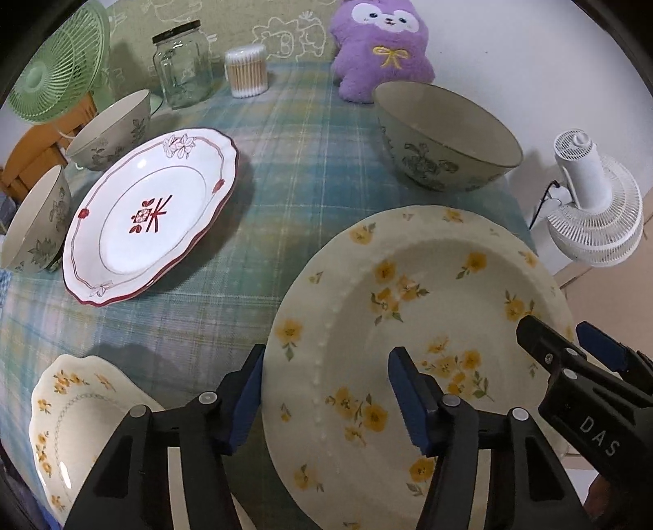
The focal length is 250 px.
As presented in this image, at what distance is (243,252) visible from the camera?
0.159m

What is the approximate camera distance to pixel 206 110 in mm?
247

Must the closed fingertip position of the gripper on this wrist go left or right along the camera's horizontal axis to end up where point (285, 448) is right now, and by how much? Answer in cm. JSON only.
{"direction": "left", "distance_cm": 1.8}

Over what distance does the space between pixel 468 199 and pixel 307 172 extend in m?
0.145

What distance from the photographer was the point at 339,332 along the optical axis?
114mm

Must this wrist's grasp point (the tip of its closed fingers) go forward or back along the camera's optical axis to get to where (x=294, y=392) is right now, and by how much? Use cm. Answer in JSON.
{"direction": "back", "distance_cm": 3.3}

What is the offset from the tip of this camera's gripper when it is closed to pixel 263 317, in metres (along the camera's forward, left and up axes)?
(0.011, 0.038, 0.015)

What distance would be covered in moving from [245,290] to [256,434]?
0.085m

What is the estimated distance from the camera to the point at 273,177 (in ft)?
0.620

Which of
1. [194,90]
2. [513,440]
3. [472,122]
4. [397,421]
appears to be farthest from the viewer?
[194,90]

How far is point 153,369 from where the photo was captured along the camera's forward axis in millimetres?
123

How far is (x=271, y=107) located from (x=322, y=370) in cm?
29.7

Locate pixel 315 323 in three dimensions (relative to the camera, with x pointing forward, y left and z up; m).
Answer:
(0.111, 0.006, -0.018)

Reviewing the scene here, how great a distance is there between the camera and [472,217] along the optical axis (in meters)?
0.140

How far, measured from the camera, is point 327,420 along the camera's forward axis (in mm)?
95

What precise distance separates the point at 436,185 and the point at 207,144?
18.5 centimetres

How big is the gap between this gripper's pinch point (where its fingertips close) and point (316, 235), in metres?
0.077

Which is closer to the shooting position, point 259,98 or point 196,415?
point 196,415

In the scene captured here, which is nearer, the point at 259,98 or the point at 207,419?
the point at 207,419

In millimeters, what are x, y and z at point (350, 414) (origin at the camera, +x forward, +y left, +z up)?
(108, -10, -62)

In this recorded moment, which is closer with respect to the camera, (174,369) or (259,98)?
(174,369)

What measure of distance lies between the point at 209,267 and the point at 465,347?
17.1cm

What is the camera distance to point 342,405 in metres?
0.107

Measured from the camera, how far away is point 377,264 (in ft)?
0.414

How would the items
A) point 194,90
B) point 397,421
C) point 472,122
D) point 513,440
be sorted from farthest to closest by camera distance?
point 194,90, point 472,122, point 397,421, point 513,440

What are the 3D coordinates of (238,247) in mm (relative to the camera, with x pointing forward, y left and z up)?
(161, 61, 25)

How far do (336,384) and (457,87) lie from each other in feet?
1.693
